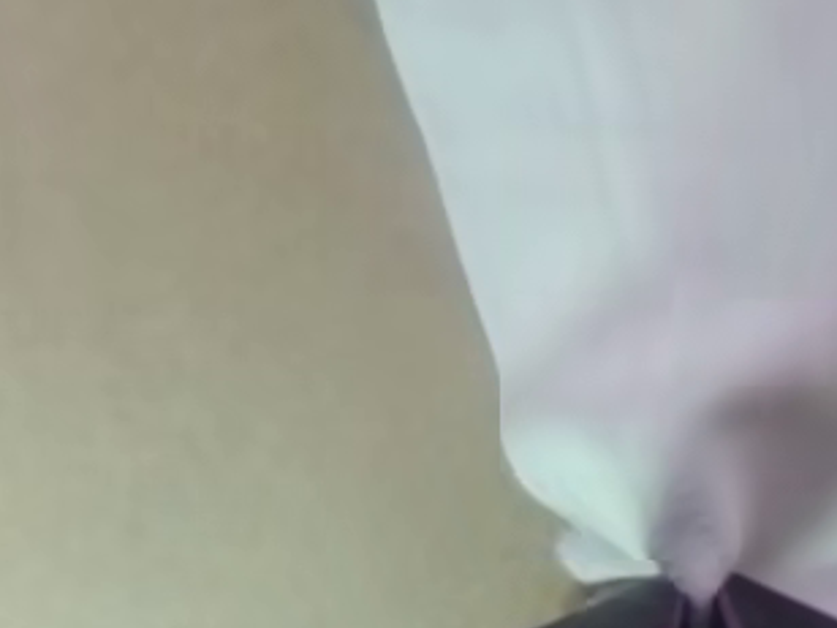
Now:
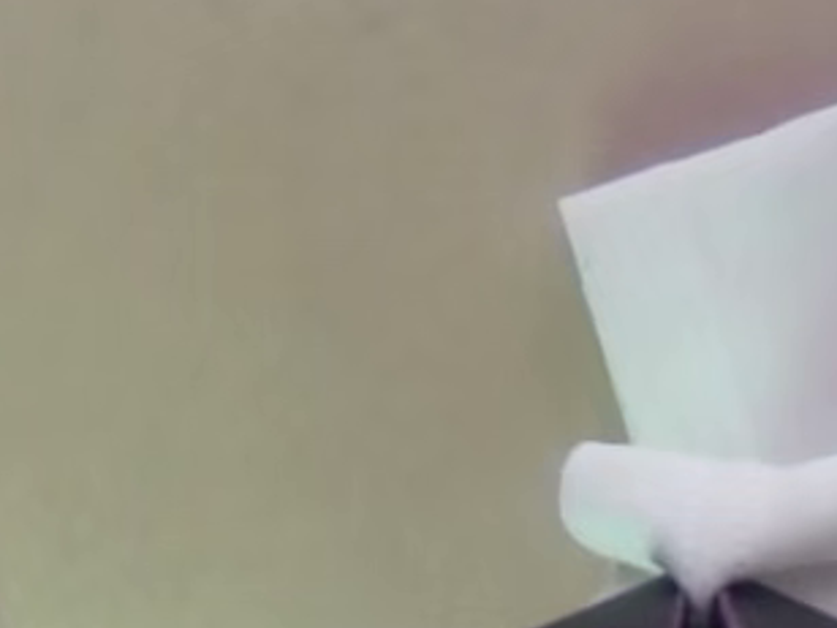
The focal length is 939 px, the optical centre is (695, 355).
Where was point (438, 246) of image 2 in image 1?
out of view
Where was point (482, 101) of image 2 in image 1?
out of view
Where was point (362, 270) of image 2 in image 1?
out of view
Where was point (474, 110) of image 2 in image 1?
out of view
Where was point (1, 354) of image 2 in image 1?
out of view
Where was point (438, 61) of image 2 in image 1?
out of view
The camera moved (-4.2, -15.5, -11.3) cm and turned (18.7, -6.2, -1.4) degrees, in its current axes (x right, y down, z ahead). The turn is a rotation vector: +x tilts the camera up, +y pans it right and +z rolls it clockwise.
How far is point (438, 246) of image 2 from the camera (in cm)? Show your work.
In image 1: out of view, so can't triangulate
Depth by eye ≈ 22.0 cm
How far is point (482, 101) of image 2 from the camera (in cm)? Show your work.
In image 1: out of view, so can't triangulate
Depth by eye ≈ 21.9 cm
